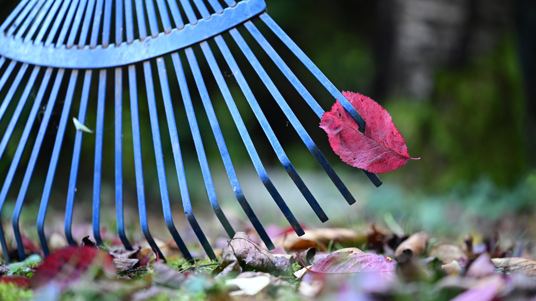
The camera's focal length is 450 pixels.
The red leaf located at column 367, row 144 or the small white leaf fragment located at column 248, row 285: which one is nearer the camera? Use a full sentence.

Between the red leaf located at column 367, row 144 and the small white leaf fragment located at column 248, row 285, the one closer to the camera is the small white leaf fragment.

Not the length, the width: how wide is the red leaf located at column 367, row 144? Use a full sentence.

The breadth of the red leaf located at column 367, row 144 is about 0.045 metres.

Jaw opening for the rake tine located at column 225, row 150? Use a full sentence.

To fit around the rake tine located at column 225, row 150, the fingers should spread 0.005 metres.

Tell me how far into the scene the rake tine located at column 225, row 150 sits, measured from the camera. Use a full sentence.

The rake tine located at column 225, row 150 sits 0.345 metres from the camera.

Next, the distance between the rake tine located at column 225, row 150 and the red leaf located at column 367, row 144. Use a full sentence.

The red leaf located at column 367, row 144 lies at a distance from the rake tine located at column 225, row 150 of about 0.107 metres.

